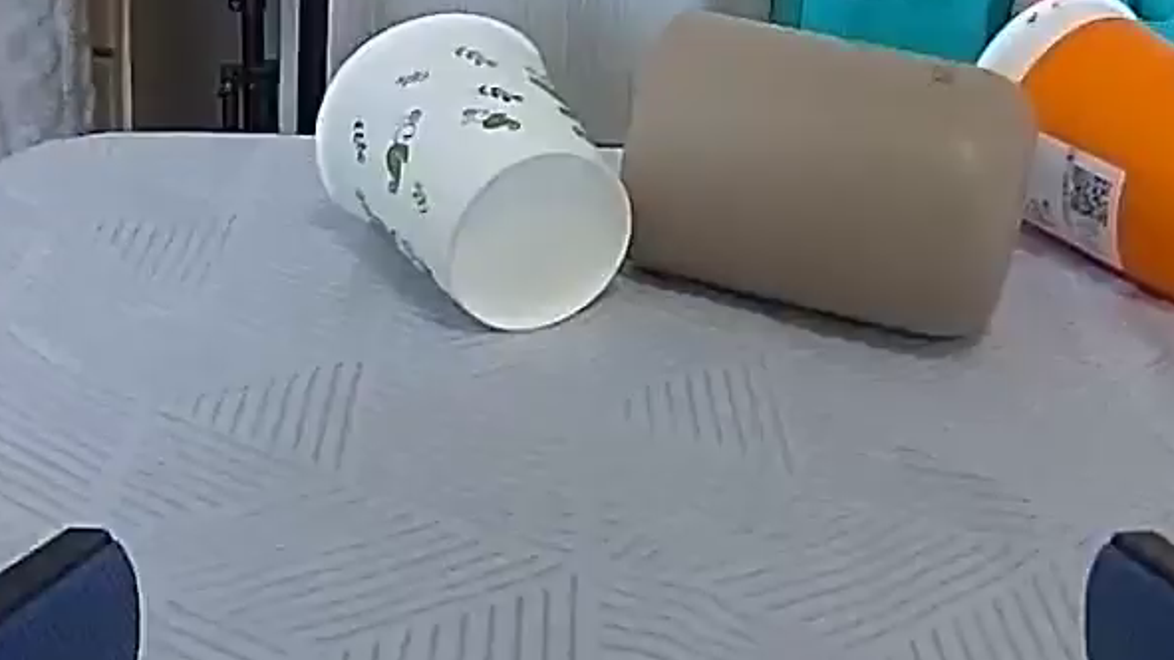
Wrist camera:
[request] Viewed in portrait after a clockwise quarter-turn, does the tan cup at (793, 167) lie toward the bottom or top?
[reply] bottom
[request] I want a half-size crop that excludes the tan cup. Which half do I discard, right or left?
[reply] right
